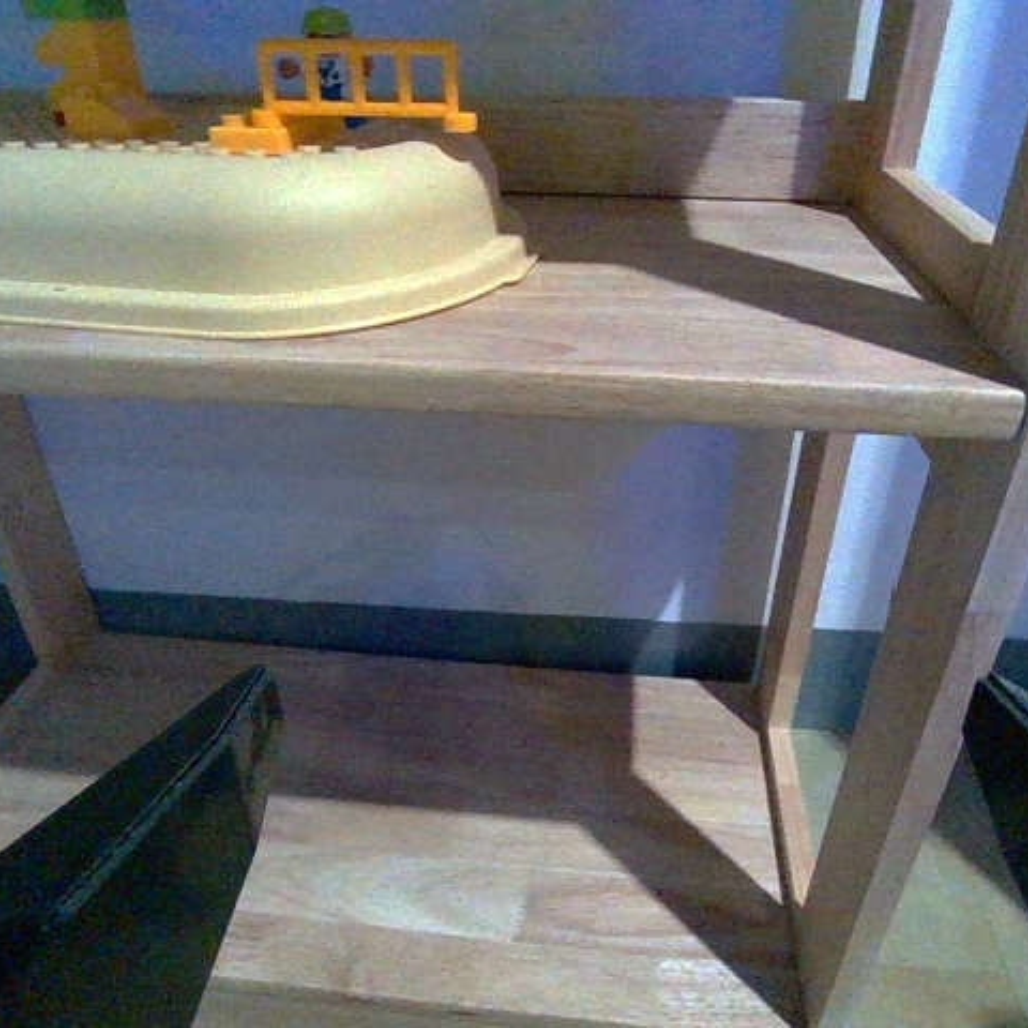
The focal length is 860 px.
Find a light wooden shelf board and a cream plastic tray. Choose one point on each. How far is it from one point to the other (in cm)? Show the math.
Light wooden shelf board: at (716, 345), depth ≈ 29.3 cm
Cream plastic tray: at (180, 217), depth ≈ 28.3 cm
Difference in the image plane ≈ 18.4 cm
Depth difference = 29.3 − 28.3 = 1.0 cm
Distance = √(difference in the image plane² + depth difference²) = √(18.4² + 1.0²) = 18.4 cm
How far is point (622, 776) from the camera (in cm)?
64.3
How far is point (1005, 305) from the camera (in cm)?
28.4
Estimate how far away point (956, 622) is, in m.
0.31
